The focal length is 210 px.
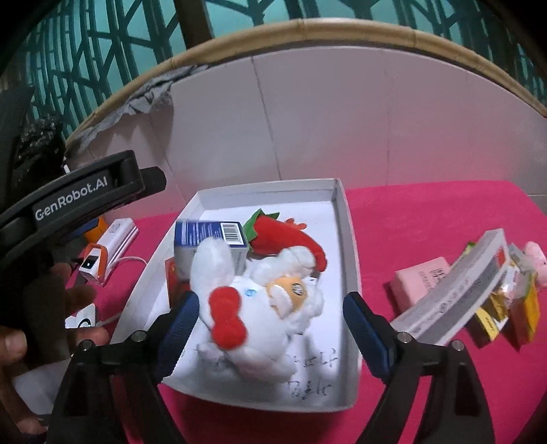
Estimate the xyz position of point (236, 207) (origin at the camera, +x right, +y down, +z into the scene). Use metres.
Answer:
(-0.061, -0.052, 0.376)

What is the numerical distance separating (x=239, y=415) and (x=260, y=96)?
39.3 centimetres

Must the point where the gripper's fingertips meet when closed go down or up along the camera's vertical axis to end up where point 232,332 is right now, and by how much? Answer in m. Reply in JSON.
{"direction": "down", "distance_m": 0.031}

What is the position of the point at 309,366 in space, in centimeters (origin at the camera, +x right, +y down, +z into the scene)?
(3.6, 11.9, 16.4)

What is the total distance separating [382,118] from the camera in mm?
265

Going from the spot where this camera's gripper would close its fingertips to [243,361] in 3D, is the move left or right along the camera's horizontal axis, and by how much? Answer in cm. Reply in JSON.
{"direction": "left", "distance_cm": 2.1}

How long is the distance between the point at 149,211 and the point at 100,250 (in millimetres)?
153

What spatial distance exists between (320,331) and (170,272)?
201mm

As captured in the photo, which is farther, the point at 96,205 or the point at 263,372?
the point at 263,372

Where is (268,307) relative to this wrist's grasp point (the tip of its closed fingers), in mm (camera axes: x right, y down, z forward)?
(-2, 19, 27)

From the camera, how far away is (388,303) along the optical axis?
190 millimetres

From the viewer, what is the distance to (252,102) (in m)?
0.274

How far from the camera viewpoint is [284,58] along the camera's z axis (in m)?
0.223

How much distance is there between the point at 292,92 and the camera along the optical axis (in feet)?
0.848

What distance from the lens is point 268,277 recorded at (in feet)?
0.572

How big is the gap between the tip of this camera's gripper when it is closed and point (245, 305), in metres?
0.034

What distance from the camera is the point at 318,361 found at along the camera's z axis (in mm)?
166

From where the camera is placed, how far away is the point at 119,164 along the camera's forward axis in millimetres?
71

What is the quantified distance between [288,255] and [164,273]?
0.196 m

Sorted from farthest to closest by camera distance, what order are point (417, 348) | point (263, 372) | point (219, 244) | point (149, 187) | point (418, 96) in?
point (418, 96)
point (219, 244)
point (263, 372)
point (149, 187)
point (417, 348)

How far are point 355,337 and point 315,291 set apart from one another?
3.44 inches

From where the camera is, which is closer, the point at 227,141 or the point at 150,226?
the point at 227,141

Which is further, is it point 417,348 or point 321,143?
point 321,143

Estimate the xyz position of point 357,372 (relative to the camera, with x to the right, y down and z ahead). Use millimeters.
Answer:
(63, 99, 120)

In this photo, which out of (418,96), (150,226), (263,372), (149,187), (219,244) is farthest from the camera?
(150,226)

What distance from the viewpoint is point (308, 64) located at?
0.226 meters

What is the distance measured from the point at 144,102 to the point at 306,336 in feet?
1.367
